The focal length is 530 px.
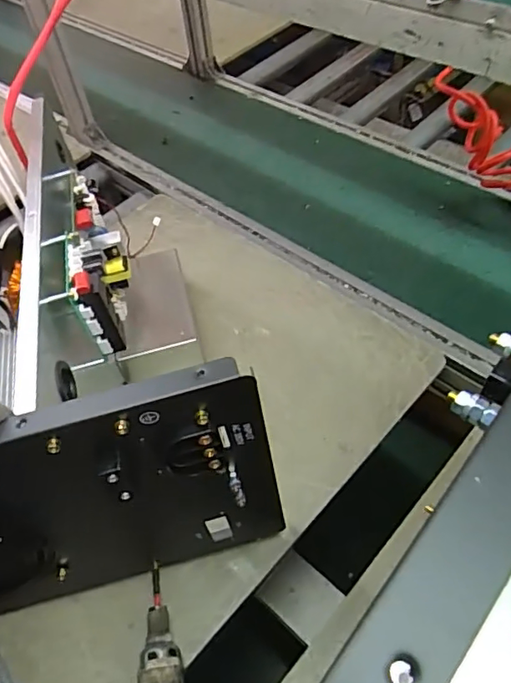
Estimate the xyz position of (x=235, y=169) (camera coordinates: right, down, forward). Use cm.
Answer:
(-3.8, -33.8, 103.8)

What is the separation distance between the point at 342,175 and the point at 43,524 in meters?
0.804

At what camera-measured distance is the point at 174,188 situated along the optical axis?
979 mm

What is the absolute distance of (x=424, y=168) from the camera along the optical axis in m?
1.004

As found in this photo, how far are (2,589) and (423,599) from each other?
51.0 centimetres

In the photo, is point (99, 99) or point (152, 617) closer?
point (152, 617)

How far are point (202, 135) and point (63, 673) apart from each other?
96.5 centimetres

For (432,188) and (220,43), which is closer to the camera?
(432,188)

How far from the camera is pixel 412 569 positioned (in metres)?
0.121

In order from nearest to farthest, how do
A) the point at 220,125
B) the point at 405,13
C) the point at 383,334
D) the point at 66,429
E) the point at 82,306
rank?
the point at 66,429, the point at 82,306, the point at 405,13, the point at 383,334, the point at 220,125

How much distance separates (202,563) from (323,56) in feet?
4.204

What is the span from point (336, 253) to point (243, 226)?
0.172 meters

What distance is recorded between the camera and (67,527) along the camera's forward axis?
45.9 centimetres

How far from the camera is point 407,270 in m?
0.807

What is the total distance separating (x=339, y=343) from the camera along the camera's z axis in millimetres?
736

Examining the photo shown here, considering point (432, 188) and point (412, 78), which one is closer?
point (432, 188)

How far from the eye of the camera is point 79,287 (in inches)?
18.17

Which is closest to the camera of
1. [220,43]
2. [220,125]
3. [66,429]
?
[66,429]

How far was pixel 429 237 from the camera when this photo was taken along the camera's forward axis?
0.871 metres

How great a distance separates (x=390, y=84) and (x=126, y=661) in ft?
3.938

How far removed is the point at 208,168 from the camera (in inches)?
41.50

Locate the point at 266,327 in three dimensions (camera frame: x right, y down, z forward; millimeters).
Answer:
(16, -21, 767)

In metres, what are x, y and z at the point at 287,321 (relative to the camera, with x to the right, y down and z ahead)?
(0.046, -0.029, 0.771)
